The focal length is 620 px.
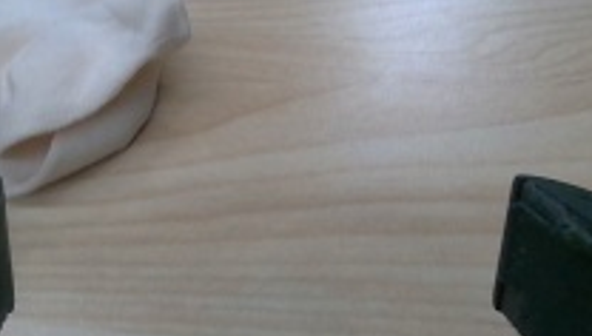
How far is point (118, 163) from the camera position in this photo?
0.564 feet

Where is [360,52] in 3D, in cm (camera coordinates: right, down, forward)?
(1.9, -3.6, 19.8)

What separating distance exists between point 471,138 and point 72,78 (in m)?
0.109

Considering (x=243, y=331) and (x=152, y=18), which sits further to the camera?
(x=152, y=18)

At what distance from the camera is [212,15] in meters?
0.218

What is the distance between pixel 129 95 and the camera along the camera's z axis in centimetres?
17.4

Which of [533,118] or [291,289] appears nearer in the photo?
[291,289]

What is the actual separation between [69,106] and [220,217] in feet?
0.170

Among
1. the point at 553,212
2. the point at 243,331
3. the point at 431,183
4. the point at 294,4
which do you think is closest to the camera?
the point at 553,212

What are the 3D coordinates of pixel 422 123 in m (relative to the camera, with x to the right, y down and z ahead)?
(0.034, -0.012, 0.176)

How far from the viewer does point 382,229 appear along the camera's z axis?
15.3 cm

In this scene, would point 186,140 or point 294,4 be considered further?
point 294,4

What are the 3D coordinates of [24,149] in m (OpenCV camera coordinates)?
(-0.077, -0.005, 0.167)

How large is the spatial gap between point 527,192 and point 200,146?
102mm

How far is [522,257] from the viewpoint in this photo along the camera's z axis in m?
0.093

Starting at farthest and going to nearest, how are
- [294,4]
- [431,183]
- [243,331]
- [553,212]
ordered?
[294,4]
[431,183]
[243,331]
[553,212]

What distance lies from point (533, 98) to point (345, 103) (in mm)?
50

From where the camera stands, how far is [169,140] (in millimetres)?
177

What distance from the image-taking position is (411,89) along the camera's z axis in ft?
0.609

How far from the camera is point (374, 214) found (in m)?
0.156

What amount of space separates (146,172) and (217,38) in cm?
6.2

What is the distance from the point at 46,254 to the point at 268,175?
6.2 centimetres

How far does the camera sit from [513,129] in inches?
6.82
